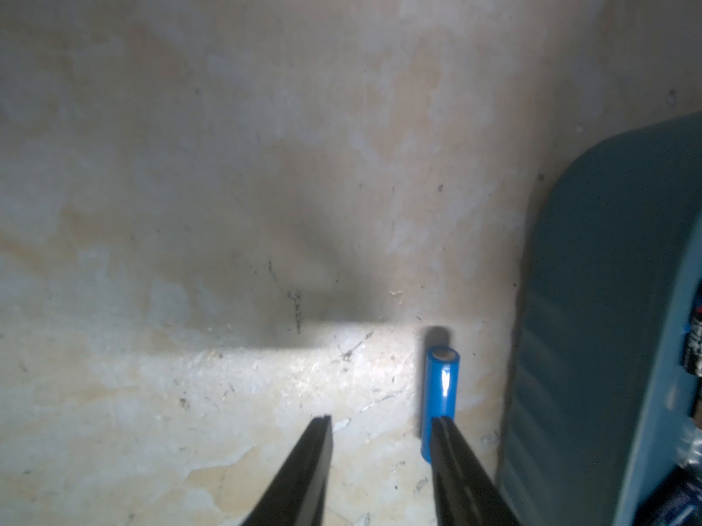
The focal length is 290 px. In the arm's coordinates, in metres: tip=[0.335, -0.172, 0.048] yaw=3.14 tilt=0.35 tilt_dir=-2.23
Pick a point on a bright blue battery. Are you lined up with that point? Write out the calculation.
Bright blue battery: pixel (441, 357)
Spot straight below the gripper: (374, 372)
Offset right in the image ≈ 0.027 m
Offset up in the image ≈ 0.008 m
Image right, in the arm's axes = (cos(yaw), sin(yaw)) = (cos(3.14), sin(3.14)) = (-1.000, 0.002)
Image up, in the arm's axes = (-sin(yaw), cos(yaw)) = (-0.002, -1.000)
Move = offset right × image right + offset up × image up = 0.027 × (-1.000, 0.002) + 0.008 × (-0.002, -1.000) = (-0.027, -0.008) m
Target = tip + move = (0.335, -0.172) + (-0.027, -0.008) = (0.308, -0.180) m
Distance to move = √((-0.027)² + (-0.008)²) = 0.028 m
Lined up (within 0.02 m)? 0.028 ≥ 0.02, so no
